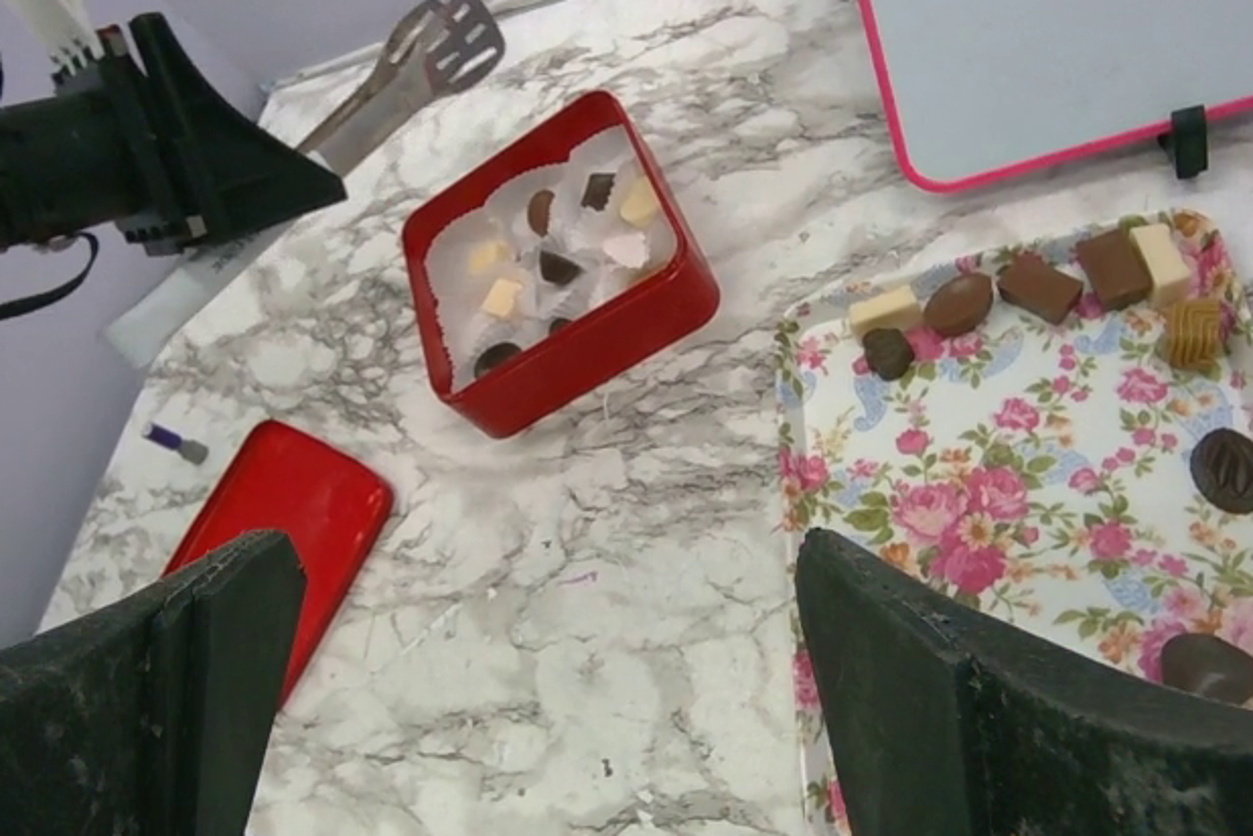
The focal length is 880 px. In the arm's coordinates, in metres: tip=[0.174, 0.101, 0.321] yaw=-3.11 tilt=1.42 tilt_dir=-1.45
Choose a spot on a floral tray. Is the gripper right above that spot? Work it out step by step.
Floral tray: pixel (1051, 473)
Where the gripper would land: (911, 787)
Gap right in the image ≈ 0.088 m
Gap up in the image ≈ 0.129 m
Image right, in the arm's axes = (cos(yaw), sin(yaw)) = (cos(-3.11), sin(-3.11)) = (-1.000, -0.032)
Image up, in the arm's axes = (-sin(yaw), cos(yaw)) = (0.032, -1.000)
Move = gap right × image right + gap up × image up = 0.088 × (-1.000, -0.032) + 0.129 × (0.032, -1.000) = (-0.084, -0.132) m
Target = tip + move = (0.174, 0.101) + (-0.084, -0.132) = (0.090, -0.031) m
Distance to move = √((-0.084)² + (-0.132)²) = 0.156 m
Lined up (within 0.02 m)? 0.156 ≥ 0.02, so no
